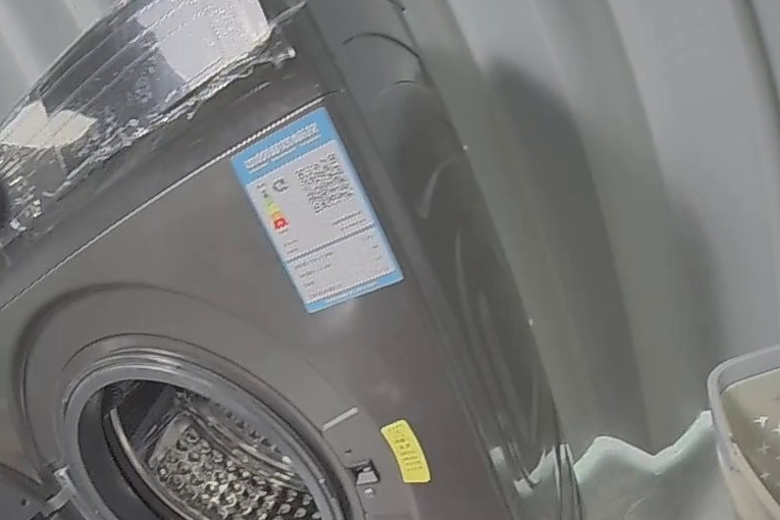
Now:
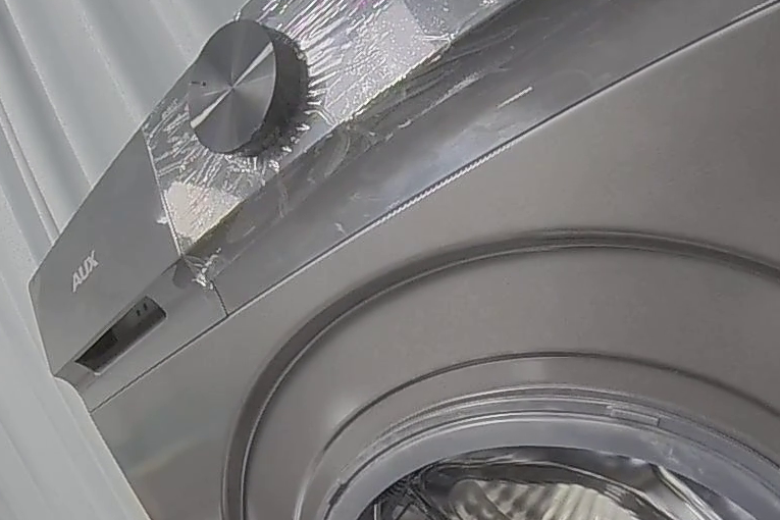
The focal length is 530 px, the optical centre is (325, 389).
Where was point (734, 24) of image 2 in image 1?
[166, 190]
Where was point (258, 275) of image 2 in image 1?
[5, 293]
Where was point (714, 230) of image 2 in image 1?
[177, 282]
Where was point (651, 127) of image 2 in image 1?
[141, 237]
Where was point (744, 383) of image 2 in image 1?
[215, 350]
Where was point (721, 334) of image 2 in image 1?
[197, 327]
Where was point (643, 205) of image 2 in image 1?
[147, 271]
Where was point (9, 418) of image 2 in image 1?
out of view
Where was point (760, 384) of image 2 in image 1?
[222, 350]
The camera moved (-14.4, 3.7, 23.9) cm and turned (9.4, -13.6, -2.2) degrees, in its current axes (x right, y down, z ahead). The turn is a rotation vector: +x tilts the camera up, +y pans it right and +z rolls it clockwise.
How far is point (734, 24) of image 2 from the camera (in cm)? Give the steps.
In image 1: (166, 190)
Lens distortion: too large to triangulate
Depth by eye ≈ 11.7 cm
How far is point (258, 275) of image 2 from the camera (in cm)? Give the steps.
In image 1: (5, 293)
Lens distortion: too large to triangulate
Depth by eye ≈ 25.9 cm
